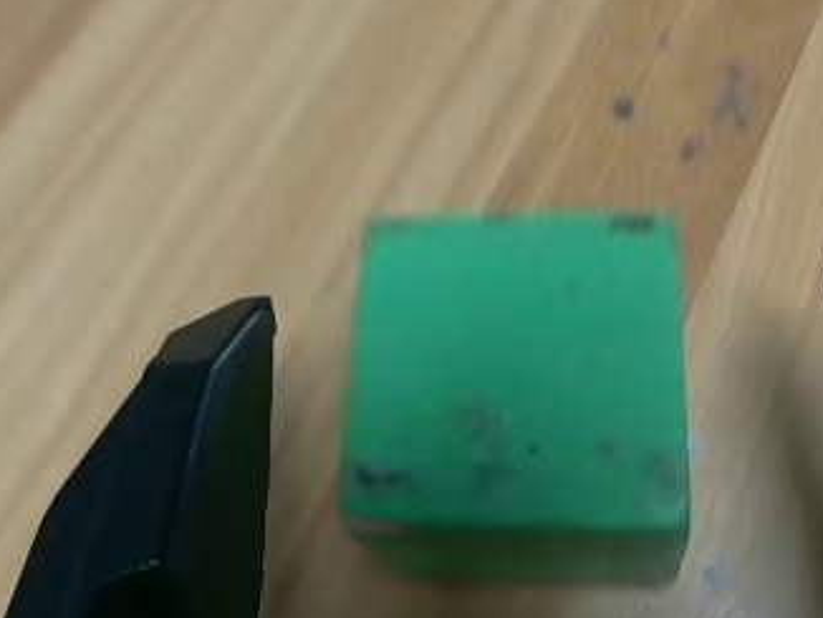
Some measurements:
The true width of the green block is 1.6 in.
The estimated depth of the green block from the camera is 4.8 in.
